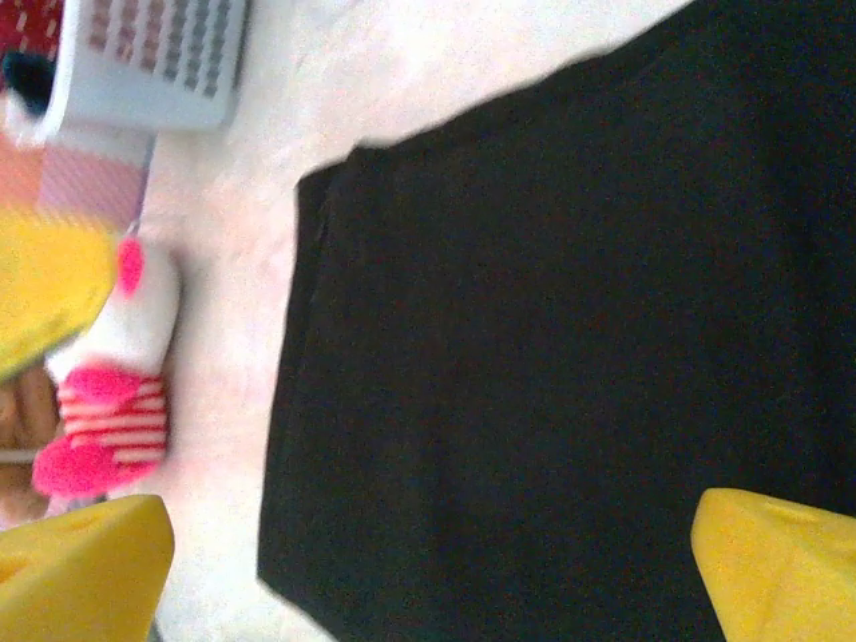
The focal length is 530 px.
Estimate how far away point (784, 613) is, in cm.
7.1
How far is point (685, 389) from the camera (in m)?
0.134
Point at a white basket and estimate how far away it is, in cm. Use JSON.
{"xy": [150, 66], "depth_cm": 31.1}
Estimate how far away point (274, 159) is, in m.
0.318
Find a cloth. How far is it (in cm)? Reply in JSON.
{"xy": [571, 301], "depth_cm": 15.8}
